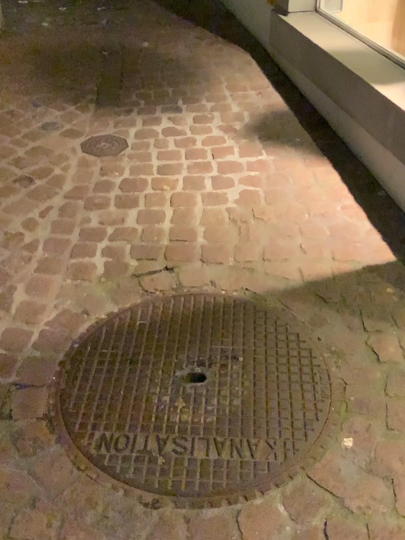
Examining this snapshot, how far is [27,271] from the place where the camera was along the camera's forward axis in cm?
216

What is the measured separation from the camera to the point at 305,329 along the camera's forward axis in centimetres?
196

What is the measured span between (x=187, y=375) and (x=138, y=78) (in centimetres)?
199

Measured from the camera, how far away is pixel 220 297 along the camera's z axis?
208 cm

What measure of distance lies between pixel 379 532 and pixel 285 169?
4.90 ft

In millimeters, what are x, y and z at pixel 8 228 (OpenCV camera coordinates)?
(-654, -139, 2326)

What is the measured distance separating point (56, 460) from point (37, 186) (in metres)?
1.22

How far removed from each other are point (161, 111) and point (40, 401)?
169 cm

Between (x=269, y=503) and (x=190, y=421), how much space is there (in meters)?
0.28

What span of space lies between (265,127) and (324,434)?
1614 millimetres

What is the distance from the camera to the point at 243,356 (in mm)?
1884

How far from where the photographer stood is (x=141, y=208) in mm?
2445

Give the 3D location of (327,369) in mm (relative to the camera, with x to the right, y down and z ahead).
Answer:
(325, 255, 1835)

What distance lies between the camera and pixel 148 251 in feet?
7.40

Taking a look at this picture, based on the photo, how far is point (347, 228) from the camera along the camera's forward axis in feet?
7.62

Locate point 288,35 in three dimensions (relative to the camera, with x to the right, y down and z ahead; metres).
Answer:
(0.40, -1.09, 3.15)

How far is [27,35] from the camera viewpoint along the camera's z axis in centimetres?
377

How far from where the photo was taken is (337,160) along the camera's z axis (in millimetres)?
2699
